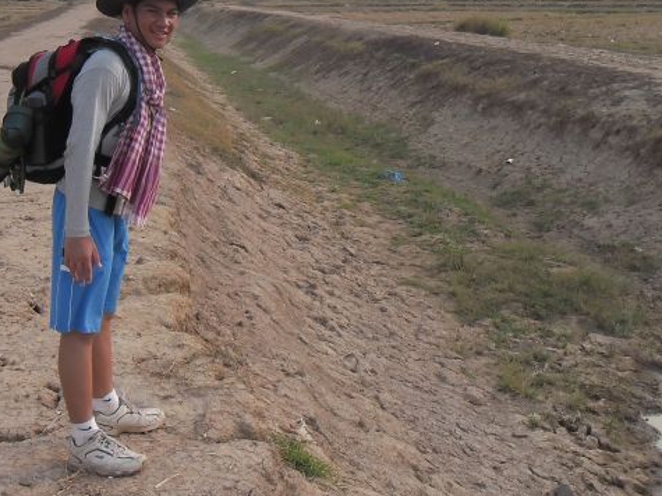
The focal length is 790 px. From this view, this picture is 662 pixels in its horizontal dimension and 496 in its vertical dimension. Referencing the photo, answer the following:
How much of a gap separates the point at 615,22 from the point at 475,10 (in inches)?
662

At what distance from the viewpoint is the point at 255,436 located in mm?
4061

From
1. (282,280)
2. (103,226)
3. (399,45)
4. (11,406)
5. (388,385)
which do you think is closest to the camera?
(103,226)

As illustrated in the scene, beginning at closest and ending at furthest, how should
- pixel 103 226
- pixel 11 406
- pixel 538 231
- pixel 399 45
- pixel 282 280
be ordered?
pixel 103 226 < pixel 11 406 < pixel 282 280 < pixel 538 231 < pixel 399 45

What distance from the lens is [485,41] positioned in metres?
22.6

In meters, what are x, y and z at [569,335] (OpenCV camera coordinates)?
(2.30, 0.83, 8.01)

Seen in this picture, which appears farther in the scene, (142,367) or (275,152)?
(275,152)

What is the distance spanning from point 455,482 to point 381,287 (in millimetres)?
3893

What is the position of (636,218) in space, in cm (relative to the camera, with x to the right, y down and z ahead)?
(393, -41, 1055)

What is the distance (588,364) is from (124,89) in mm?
5735

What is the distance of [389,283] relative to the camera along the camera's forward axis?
30.3 ft

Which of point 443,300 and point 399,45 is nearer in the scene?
point 443,300

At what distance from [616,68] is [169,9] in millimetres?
13069

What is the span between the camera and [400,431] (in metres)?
5.85

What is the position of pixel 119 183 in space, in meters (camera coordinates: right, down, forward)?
(-0.81, -0.25, 2.98)

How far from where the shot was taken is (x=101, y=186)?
2.97m

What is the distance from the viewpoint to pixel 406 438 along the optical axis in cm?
576

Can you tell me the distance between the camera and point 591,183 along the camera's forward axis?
38.6ft

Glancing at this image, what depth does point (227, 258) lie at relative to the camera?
26.1 ft

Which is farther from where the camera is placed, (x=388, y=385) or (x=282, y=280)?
(x=282, y=280)

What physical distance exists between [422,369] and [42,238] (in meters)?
3.47

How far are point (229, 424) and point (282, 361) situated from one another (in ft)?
5.91

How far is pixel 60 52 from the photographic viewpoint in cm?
288
